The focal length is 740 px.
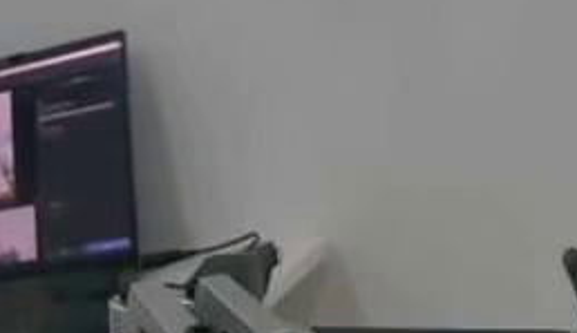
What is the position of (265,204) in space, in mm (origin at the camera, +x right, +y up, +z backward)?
(-22, -38, -806)

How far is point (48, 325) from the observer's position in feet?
1.83

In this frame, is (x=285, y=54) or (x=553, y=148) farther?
(x=285, y=54)

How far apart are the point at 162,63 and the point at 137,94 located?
49mm

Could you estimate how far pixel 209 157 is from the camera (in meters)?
0.82

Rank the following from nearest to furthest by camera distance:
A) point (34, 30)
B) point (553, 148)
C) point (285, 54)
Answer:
1. point (553, 148)
2. point (285, 54)
3. point (34, 30)

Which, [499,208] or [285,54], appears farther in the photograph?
[285,54]

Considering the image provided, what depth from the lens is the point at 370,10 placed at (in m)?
0.72

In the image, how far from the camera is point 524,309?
705 millimetres

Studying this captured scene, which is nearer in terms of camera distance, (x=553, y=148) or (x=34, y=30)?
(x=553, y=148)

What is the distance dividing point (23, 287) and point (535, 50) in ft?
1.89

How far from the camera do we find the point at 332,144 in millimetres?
762

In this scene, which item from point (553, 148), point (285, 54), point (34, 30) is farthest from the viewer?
point (34, 30)

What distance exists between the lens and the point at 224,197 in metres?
0.82

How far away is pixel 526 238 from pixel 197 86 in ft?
1.25

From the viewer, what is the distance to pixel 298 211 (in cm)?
79.1

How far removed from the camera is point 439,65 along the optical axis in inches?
27.58

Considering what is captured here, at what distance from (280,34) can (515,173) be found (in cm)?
27.8

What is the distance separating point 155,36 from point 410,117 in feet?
0.99

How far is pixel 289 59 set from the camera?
30.18 inches

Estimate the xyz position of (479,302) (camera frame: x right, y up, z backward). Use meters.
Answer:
(0.189, -0.133, -0.724)

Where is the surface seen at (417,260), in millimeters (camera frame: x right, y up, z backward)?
(131, -93, -744)

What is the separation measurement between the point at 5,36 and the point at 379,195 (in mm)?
494
